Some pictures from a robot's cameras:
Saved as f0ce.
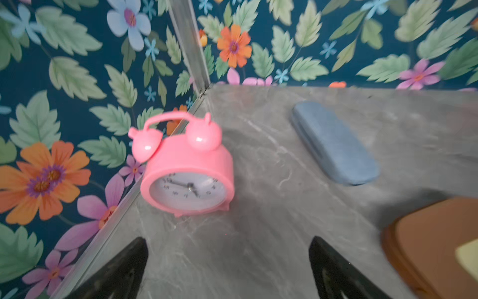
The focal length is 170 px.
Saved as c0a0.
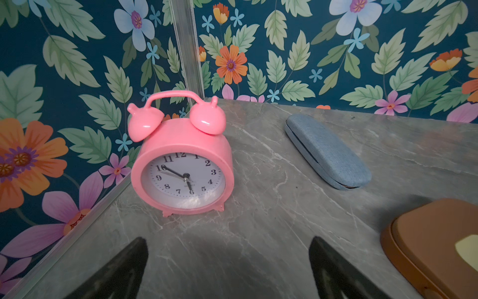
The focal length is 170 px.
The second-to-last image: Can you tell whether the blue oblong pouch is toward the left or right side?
Right

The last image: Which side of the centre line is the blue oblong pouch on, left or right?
Right

